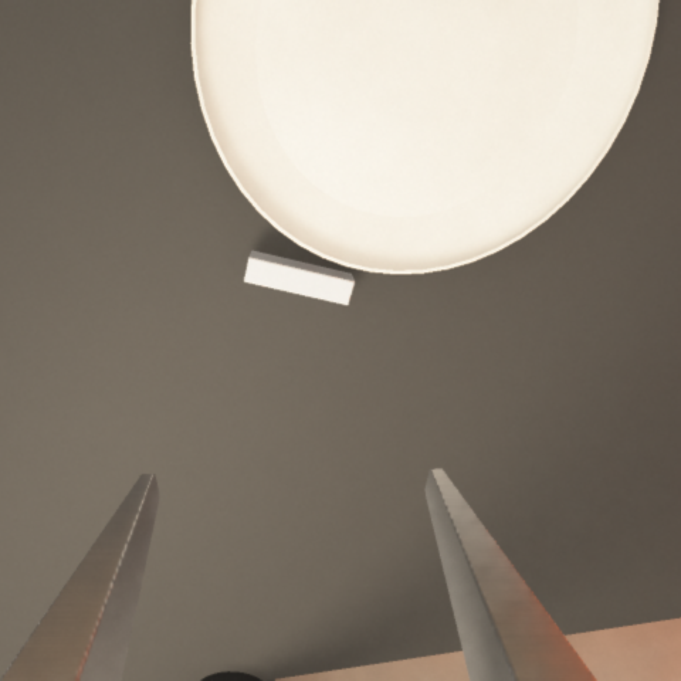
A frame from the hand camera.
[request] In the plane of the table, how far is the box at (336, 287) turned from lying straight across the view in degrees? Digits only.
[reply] 15
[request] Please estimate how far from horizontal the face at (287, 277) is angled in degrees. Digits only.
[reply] 0
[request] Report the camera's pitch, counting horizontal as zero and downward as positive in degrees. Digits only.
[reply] 67
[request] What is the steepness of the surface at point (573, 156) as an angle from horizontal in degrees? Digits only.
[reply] 23
